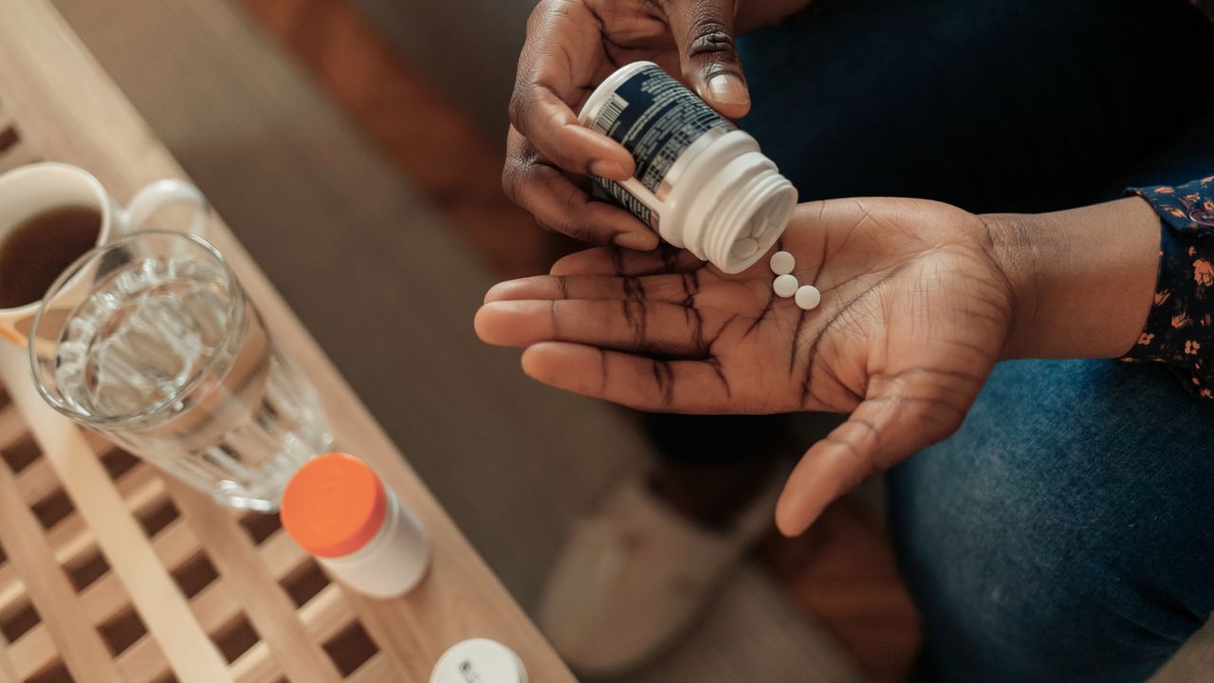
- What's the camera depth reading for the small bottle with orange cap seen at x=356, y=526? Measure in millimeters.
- 376 mm
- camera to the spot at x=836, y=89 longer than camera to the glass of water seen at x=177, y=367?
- Yep
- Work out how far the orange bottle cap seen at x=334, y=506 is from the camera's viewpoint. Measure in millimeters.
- 382 mm
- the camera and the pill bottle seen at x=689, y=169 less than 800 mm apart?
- Yep
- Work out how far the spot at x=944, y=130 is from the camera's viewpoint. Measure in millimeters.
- 489 mm
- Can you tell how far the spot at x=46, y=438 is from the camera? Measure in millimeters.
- 439 mm
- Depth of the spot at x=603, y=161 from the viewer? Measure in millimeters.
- 388 mm
